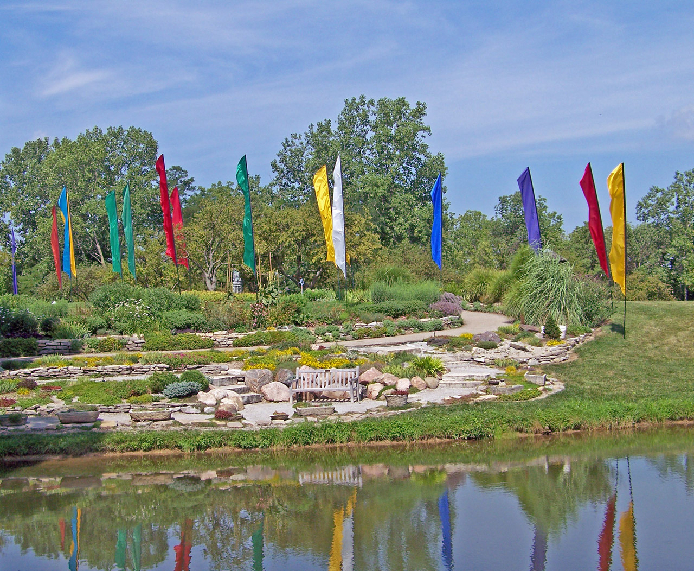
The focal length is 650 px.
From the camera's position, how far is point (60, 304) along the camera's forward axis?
2519 centimetres

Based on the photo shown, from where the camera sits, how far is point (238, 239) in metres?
38.0

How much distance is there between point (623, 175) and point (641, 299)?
49.0ft

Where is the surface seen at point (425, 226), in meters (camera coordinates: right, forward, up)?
(5.69, 47.00, 4.31)

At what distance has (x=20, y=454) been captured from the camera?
12727 millimetres

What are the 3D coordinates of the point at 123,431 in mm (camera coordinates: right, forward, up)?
(-4732, 13695, -3092)

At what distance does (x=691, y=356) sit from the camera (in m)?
19.6

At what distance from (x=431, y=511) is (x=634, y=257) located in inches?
1784

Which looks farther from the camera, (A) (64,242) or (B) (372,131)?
(B) (372,131)

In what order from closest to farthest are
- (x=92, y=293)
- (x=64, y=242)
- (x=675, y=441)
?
(x=675, y=441), (x=92, y=293), (x=64, y=242)

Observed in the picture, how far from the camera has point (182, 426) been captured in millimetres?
13898

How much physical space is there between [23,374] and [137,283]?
2038 cm

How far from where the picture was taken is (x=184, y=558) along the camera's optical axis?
29.0ft

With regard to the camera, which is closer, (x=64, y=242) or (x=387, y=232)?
(x=64, y=242)

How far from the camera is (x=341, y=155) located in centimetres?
5206

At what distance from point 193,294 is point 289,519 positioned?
20.6 meters

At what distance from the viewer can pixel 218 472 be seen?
1212 centimetres

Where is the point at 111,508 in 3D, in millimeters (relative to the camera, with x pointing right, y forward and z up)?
(-3864, 10641, -3659)

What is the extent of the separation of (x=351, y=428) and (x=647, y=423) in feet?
21.6

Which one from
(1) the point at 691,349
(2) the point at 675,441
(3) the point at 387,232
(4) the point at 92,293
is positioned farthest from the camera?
(3) the point at 387,232

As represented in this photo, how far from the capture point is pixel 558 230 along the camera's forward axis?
47.4 metres

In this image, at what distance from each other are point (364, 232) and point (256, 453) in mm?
23632

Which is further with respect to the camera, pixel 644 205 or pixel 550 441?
pixel 644 205
